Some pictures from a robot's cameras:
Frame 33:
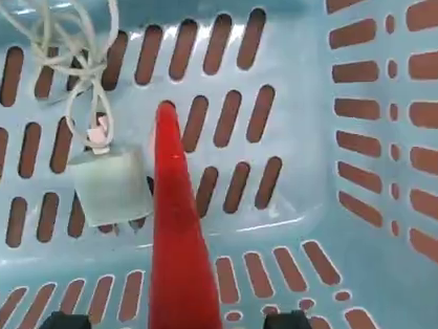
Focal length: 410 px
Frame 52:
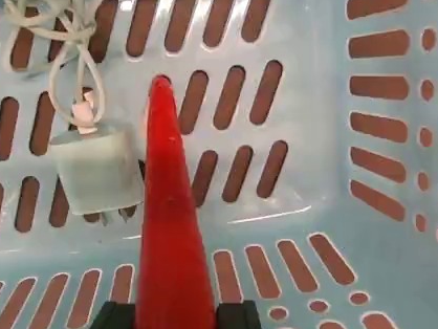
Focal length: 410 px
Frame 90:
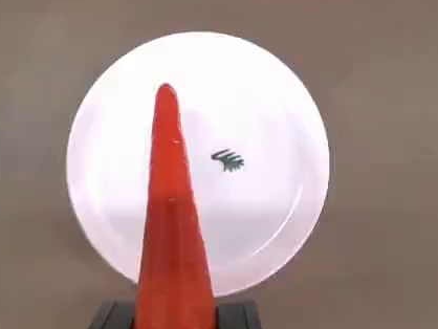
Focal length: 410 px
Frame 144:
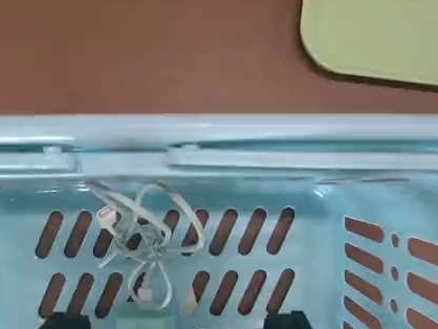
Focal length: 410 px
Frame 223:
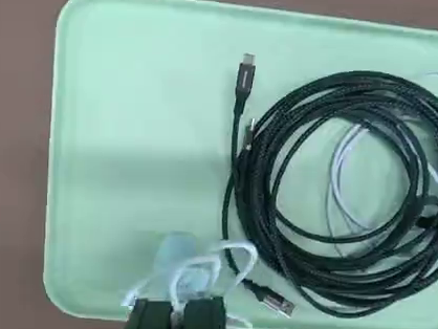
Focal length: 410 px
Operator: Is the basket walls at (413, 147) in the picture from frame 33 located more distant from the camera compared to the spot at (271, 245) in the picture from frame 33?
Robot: no
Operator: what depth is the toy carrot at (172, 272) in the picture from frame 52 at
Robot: 12.9 centimetres
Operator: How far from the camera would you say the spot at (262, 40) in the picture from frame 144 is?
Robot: 30.6 centimetres
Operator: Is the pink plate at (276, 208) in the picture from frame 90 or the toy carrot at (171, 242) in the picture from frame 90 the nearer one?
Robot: the toy carrot
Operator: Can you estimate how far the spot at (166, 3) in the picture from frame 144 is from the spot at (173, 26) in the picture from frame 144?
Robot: 1.7 centimetres
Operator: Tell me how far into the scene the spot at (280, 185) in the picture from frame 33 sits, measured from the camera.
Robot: 28.1 centimetres
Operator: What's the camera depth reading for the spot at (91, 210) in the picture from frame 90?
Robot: 27.6 centimetres
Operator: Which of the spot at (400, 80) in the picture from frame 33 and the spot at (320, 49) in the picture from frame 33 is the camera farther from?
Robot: the spot at (320, 49) in the picture from frame 33
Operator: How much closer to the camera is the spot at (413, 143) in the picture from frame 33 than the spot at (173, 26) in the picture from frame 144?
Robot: 12.0 centimetres
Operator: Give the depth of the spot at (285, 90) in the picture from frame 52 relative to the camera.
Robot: 24.5 centimetres
